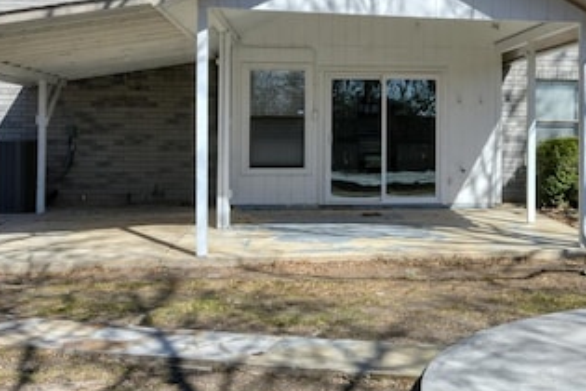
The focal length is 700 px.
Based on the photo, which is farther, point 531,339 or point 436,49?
point 436,49

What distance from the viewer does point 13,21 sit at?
718 centimetres

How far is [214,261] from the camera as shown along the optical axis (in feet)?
25.7

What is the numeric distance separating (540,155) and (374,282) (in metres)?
6.61

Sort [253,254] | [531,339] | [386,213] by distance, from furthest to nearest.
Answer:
1. [386,213]
2. [253,254]
3. [531,339]

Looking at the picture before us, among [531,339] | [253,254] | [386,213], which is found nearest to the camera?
[531,339]

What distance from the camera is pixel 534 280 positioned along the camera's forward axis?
23.2ft

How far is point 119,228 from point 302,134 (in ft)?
11.4

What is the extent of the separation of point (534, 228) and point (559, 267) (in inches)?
85.7

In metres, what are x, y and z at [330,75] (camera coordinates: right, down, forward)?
(0.65, -2.08, 12.02)

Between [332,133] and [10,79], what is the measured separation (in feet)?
16.8

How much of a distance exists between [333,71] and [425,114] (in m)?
1.78

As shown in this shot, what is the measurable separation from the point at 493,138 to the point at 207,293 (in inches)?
283

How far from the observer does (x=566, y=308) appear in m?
5.88

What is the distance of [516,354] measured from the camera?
440 cm

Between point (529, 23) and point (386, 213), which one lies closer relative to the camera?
point (529, 23)

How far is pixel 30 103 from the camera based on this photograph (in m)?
13.3

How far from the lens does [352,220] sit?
1054 centimetres

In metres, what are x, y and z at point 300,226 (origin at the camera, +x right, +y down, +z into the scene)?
(0.13, 0.42, 10.00)

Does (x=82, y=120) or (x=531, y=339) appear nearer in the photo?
(x=531, y=339)

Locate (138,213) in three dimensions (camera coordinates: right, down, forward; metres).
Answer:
(-2.48, 0.26, 12.02)

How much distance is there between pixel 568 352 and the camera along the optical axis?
4.37 m

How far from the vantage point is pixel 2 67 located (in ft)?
32.5
